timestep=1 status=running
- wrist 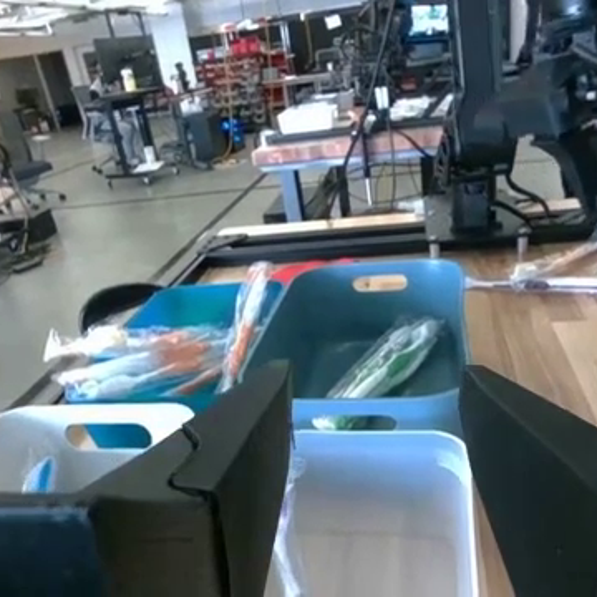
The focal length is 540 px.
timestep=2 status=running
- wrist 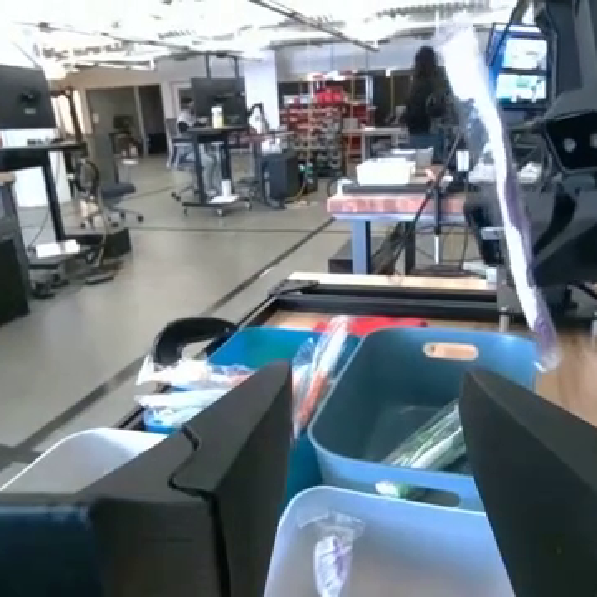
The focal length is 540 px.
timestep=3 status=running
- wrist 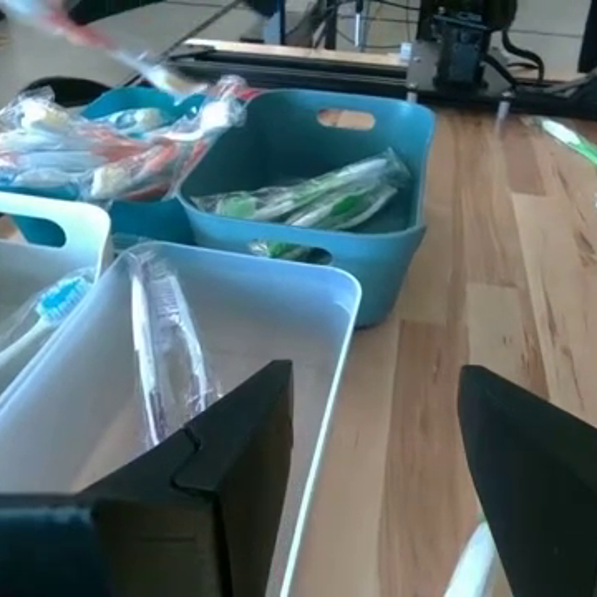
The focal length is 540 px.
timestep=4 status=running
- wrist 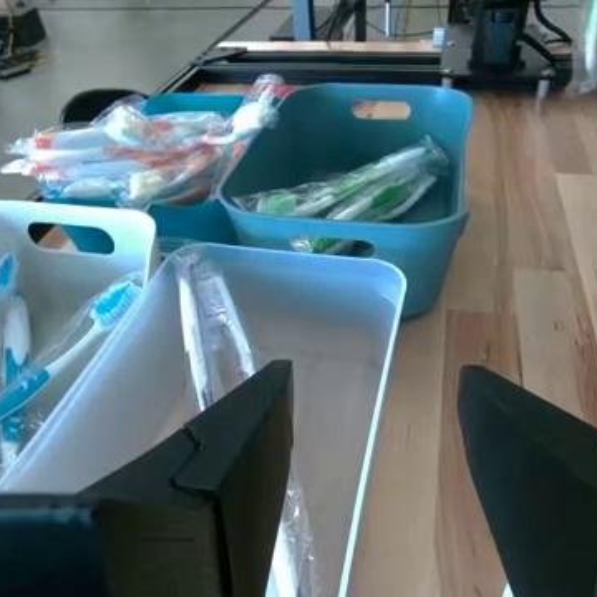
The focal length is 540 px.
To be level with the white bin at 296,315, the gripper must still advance 19.0 cm.
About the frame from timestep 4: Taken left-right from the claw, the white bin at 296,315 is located 3.0 cm left.
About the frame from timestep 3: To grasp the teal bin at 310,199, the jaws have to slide left.
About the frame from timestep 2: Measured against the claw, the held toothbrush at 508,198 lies right.
